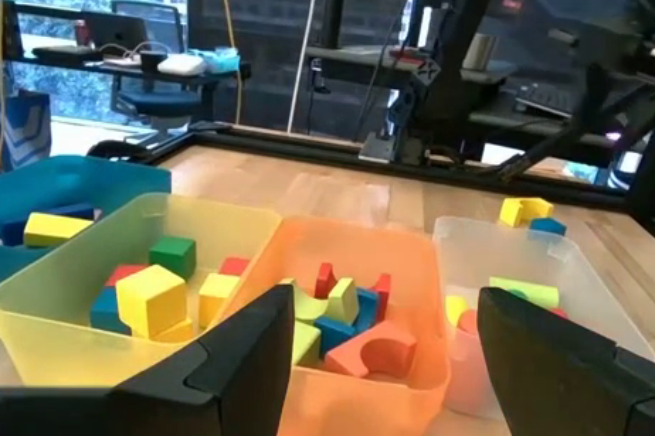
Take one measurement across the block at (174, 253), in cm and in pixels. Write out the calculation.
True size ≈ 3.9 cm
Edge pixels: (154, 243), (196, 264)
Size in the image = √((196 - 154)² + (264 - 243)²) = 47 px
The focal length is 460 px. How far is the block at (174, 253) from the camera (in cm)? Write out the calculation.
Distance from the camera = focal length · true size / size in the image = 460 · 3.9 / 47 = 38.2 cm
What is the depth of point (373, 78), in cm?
106.6
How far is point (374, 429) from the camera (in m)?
0.24
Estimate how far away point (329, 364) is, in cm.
29.6
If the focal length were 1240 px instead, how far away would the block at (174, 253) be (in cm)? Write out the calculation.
Distance from the camera = focal length · true size / size in the image = 1240 · 3.9 / 47 = 102.9 cm
